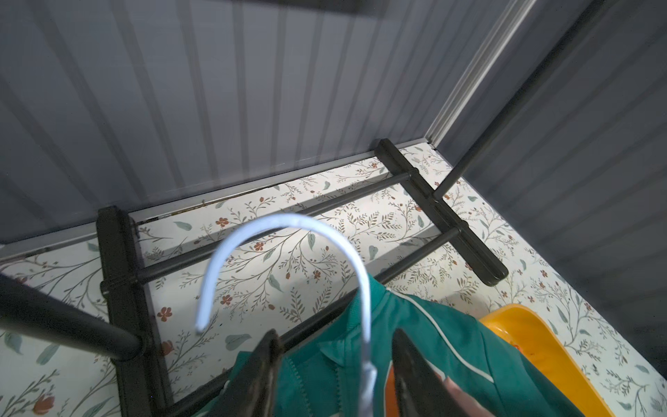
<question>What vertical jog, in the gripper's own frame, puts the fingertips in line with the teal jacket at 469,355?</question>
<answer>down by 13.6 centimeters</answer>
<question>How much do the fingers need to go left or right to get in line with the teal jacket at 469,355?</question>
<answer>right by 13.4 centimeters</answer>
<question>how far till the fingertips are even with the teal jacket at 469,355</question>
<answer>8.1 centimeters</answer>
